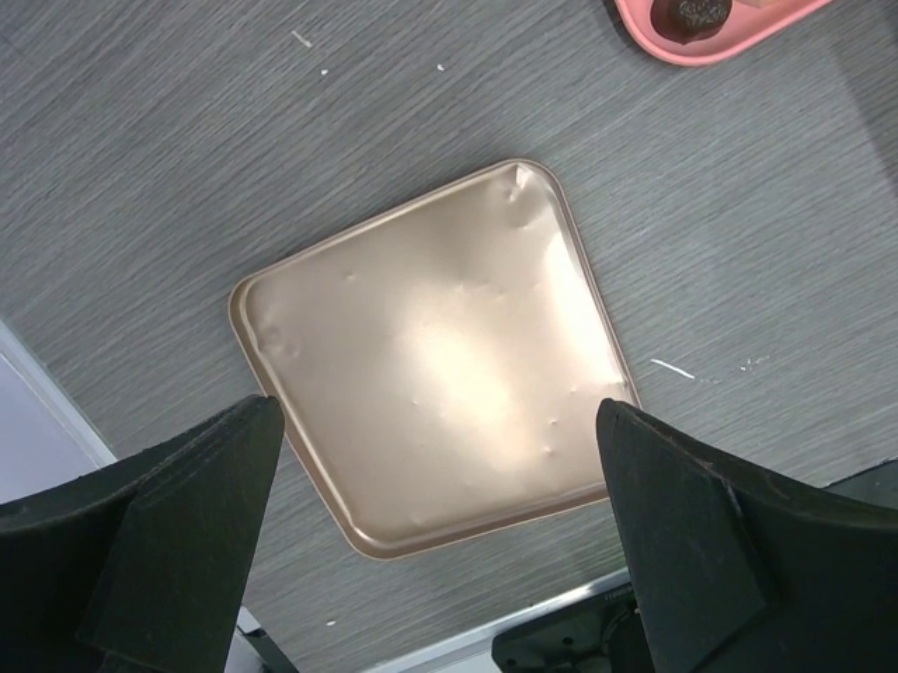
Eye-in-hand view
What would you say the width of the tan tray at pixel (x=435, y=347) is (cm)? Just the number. 19
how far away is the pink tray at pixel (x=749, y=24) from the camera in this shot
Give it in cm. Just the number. 23
